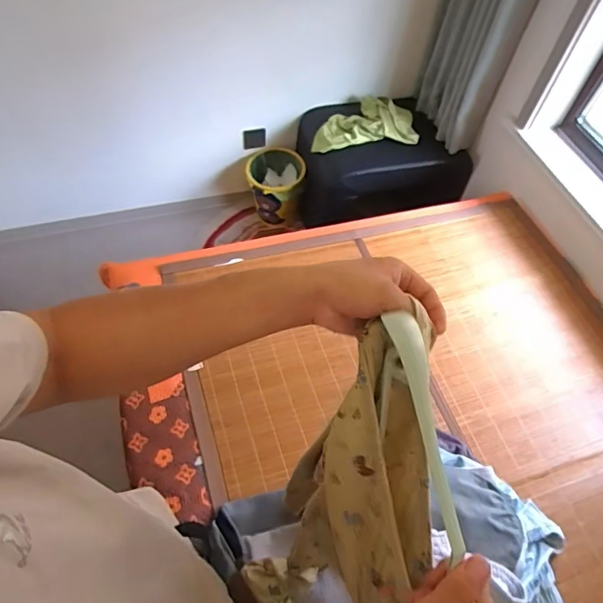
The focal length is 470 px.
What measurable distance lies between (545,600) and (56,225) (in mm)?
1979

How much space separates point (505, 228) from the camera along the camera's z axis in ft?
5.188

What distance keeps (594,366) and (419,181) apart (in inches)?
34.21

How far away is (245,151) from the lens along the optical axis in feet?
6.299

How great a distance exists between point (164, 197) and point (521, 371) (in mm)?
1944

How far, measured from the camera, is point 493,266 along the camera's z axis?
56.71 inches

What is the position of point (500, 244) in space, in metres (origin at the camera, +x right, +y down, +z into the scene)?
(0.639, -0.183, 1.512)

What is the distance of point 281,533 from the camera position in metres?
0.962

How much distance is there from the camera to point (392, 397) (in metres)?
0.482

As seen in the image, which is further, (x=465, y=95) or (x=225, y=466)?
(x=465, y=95)

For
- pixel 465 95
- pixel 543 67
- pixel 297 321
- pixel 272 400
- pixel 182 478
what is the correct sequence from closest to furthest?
pixel 297 321
pixel 182 478
pixel 272 400
pixel 543 67
pixel 465 95

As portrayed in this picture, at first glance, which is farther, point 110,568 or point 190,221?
point 190,221

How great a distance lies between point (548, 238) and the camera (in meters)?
1.577

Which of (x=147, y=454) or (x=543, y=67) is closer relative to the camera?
(x=147, y=454)

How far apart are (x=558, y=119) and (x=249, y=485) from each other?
4.979 feet

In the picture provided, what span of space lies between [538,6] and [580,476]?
140.8 centimetres

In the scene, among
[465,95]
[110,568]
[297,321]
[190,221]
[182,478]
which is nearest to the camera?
[110,568]

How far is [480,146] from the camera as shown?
180.2 cm

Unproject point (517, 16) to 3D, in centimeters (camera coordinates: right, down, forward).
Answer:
(71.3, -94.0, 155.6)

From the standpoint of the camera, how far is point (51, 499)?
0.329 metres

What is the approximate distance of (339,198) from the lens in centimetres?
175.6

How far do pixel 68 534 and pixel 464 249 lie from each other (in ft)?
4.472

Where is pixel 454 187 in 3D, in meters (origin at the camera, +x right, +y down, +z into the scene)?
(0.593, -0.442, 1.830)
